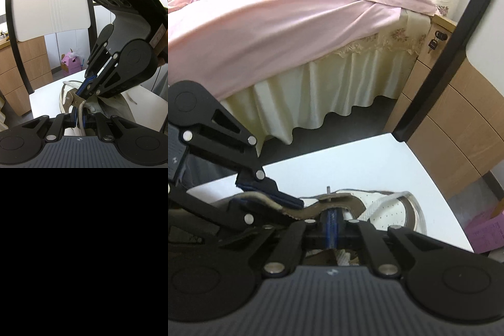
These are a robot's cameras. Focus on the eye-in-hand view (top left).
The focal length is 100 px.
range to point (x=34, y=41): 509 mm
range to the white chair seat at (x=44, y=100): 286 mm
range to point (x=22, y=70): 272 mm
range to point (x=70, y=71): 870 mm
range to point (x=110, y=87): 103 mm
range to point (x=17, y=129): 57 mm
